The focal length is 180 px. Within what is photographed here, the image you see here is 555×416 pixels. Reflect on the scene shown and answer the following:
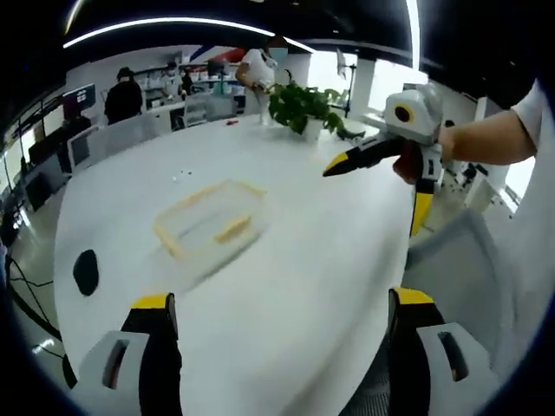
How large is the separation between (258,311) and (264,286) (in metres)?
0.042

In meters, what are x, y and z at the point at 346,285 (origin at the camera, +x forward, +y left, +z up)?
(0.265, -0.103, -0.122)

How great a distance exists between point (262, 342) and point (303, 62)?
650.6 cm

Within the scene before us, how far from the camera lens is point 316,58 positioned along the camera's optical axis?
4208 mm

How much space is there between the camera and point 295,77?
482.9cm

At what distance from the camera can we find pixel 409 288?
0.866ft

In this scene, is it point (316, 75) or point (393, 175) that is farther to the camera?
point (316, 75)

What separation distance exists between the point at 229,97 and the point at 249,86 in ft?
4.276

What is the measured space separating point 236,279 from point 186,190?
0.953 feet

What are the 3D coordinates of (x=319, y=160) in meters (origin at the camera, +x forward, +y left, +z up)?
(0.653, -0.137, 0.178)

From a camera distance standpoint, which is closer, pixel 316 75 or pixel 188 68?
pixel 188 68

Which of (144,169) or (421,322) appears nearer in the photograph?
(421,322)

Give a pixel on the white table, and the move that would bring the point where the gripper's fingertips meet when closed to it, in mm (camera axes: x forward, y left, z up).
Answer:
[287, 285], offset (136, -10, -64)

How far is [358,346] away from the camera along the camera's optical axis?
18.3cm

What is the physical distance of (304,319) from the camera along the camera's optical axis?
218 mm

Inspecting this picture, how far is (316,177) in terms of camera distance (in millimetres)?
542

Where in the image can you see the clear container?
[211, 220]

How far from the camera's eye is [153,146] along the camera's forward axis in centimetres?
70.7

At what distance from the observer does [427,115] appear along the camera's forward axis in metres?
0.150
